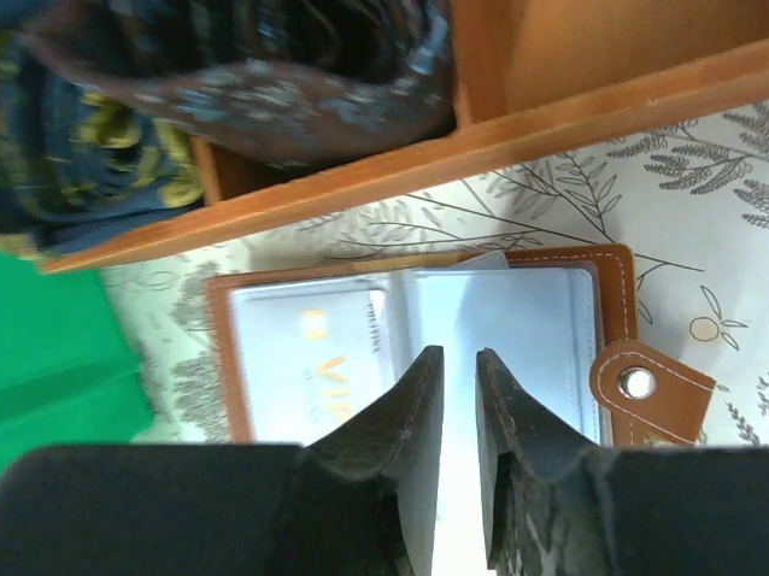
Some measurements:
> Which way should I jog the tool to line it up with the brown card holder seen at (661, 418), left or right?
right
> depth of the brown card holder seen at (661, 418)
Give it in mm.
144 mm
